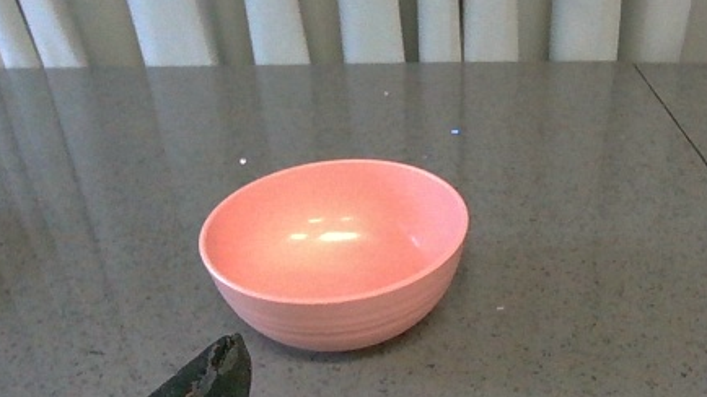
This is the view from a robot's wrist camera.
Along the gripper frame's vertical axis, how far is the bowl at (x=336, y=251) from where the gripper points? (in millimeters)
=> The gripper should go 149 millimetres down.
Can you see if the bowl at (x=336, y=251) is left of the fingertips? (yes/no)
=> yes
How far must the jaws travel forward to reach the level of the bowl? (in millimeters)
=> Still 245 millimetres.
